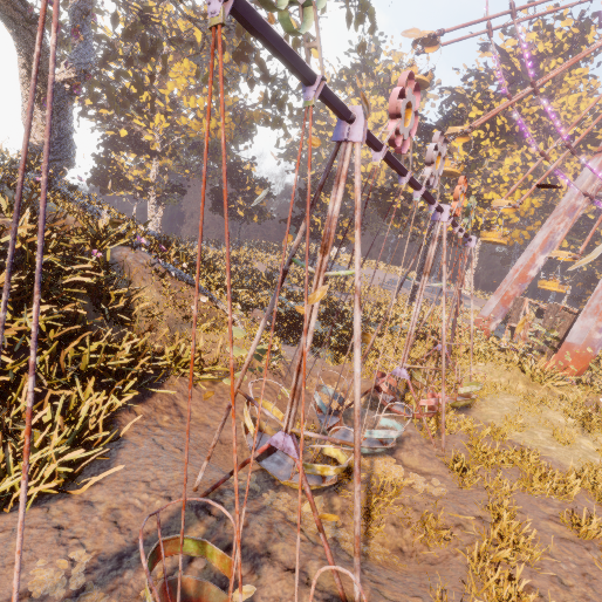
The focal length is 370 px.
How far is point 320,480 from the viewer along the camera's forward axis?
7208 mm

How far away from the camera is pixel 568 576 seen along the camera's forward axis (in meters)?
6.42

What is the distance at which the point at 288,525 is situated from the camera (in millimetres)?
6323

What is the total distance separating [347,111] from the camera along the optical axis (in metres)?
4.55

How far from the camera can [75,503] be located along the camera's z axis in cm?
545

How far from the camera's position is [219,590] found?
432cm

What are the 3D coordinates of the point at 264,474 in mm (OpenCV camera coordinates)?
(-822, 3761, 7975)

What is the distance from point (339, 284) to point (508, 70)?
39988 millimetres

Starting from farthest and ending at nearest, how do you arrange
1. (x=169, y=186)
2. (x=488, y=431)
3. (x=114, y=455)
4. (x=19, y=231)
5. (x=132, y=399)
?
(x=169, y=186) → (x=488, y=431) → (x=132, y=399) → (x=19, y=231) → (x=114, y=455)

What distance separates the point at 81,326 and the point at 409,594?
26.1 ft

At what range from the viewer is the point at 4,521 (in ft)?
15.8

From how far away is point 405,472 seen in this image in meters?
9.31

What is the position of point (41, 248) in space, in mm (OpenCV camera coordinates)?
(-1293, -258, 1782)

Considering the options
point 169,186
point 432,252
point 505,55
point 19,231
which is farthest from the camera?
point 505,55

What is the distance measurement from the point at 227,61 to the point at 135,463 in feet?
128

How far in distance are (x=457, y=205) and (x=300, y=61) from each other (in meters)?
8.74

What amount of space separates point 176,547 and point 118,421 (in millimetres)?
4513

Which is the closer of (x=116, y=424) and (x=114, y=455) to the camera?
(x=114, y=455)

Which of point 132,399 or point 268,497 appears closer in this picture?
point 268,497

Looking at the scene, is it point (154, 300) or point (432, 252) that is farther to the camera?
point (154, 300)

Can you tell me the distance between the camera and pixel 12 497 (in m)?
5.17

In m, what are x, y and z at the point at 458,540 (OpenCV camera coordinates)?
(2.82, 4.35, 6.92)

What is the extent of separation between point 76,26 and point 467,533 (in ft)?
72.9
